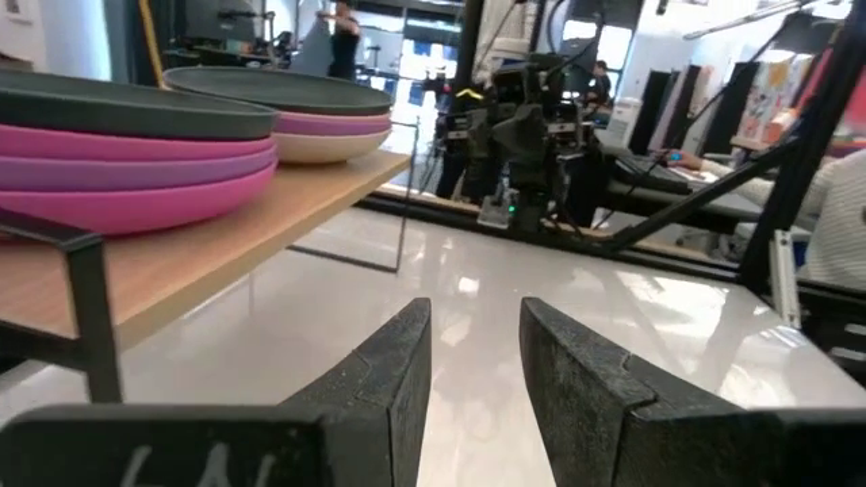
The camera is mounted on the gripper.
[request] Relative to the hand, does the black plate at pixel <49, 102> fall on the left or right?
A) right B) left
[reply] B
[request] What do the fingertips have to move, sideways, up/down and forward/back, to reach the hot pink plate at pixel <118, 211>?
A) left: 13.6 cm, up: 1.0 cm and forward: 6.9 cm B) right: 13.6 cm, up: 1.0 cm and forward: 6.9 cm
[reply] A
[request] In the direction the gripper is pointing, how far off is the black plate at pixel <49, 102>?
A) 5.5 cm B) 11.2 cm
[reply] A
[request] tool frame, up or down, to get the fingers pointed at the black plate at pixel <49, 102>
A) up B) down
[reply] A
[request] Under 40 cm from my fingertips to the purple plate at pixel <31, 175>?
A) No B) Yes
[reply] B
